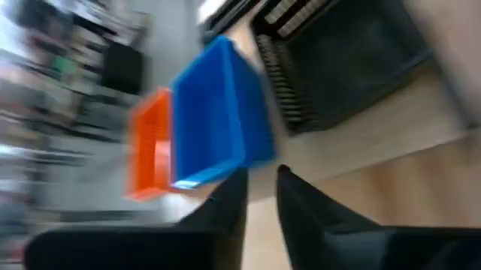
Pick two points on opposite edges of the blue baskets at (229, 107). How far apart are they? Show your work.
Physical span ~ 12.6 cm
Edge pixels: (171, 119), (264, 100)
Apparent span = sqrt((264 - 171)**2 + (119 - 100)**2) = 95 px
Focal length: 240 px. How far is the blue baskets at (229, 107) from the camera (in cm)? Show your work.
Depth = focal length * physical span / apparent span = 240 * 12.6 / 95 = 31.8 cm
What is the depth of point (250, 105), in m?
0.257
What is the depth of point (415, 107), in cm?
18.2
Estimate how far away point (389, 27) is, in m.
0.208
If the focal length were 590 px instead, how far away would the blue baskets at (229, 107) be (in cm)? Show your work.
Depth = focal length * physical span / apparent span = 590 * 12.6 / 95 = 78.3 cm
